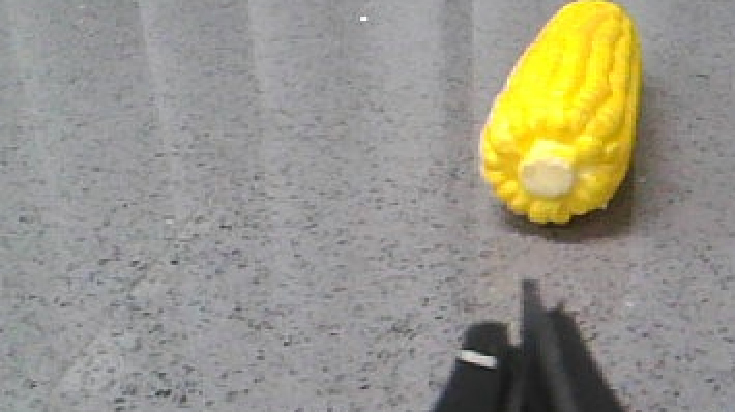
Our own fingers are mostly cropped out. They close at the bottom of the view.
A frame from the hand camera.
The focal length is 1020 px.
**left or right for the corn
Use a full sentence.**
The corn lies to the gripper's right.

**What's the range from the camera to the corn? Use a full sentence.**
The distance from the camera to the corn is 32.2 cm.

